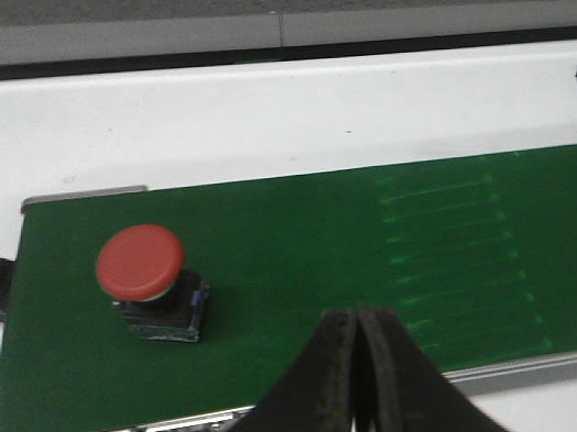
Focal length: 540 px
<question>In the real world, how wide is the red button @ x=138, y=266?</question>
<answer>38 millimeters</answer>
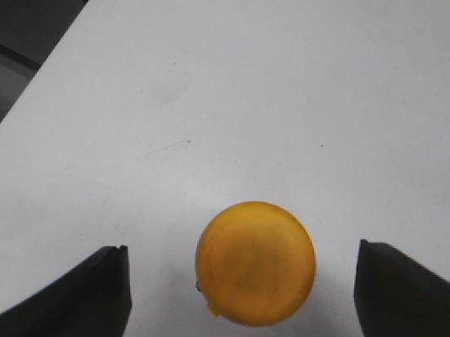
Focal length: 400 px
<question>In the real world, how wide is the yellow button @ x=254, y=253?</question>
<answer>38 millimeters</answer>
